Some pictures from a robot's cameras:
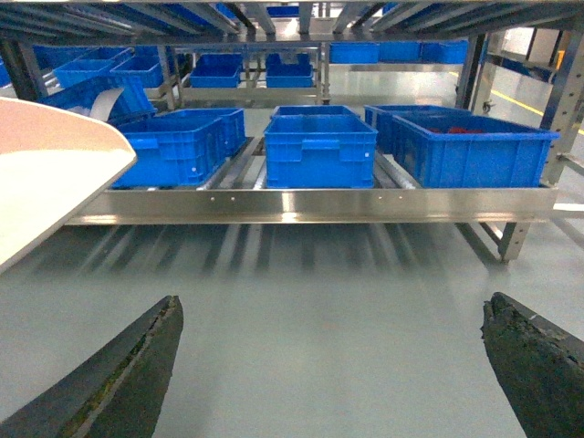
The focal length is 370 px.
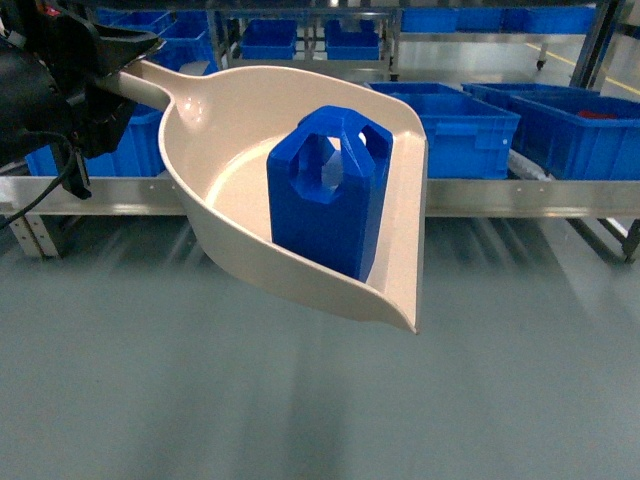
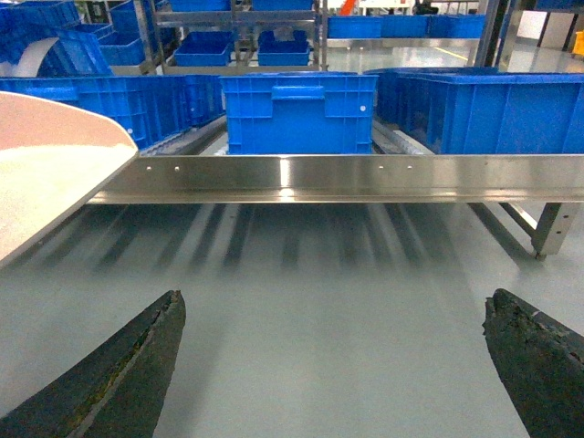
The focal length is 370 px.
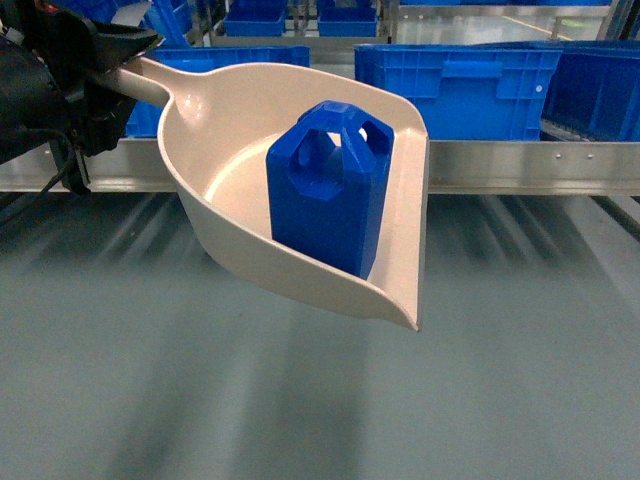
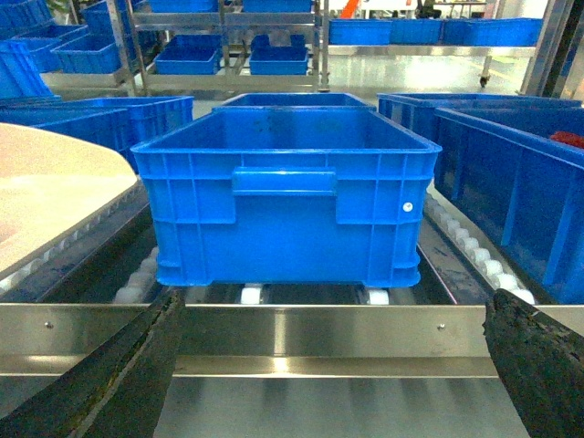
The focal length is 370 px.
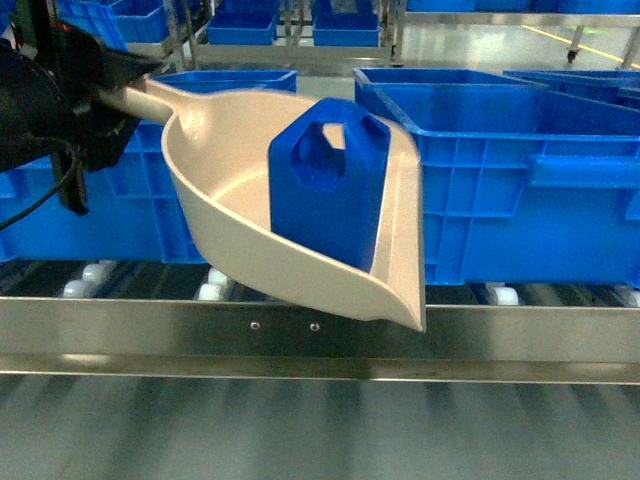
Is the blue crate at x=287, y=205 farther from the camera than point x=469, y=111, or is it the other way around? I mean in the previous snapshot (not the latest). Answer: Point x=469, y=111.
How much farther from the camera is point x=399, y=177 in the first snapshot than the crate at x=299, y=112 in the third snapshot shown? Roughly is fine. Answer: 407 millimetres.
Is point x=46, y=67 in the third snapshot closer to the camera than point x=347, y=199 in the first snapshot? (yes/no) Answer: No.
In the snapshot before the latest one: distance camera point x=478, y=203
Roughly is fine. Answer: 608 millimetres.
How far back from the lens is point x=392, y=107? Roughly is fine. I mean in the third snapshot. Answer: 1137 millimetres.
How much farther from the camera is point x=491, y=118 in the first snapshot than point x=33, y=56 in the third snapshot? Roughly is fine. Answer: 188 millimetres.
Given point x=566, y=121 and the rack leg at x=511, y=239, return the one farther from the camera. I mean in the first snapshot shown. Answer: The rack leg at x=511, y=239.
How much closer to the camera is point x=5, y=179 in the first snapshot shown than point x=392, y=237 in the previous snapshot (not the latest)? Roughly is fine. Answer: 99 millimetres.
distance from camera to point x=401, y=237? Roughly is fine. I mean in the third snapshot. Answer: 1111 millimetres.
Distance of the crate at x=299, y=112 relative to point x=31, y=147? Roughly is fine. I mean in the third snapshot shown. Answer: 497 millimetres.
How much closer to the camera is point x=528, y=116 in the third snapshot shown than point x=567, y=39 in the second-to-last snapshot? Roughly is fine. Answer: 223 millimetres.
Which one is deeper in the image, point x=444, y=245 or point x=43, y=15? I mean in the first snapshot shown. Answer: Point x=444, y=245.
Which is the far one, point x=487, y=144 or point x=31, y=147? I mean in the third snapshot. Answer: Point x=487, y=144.
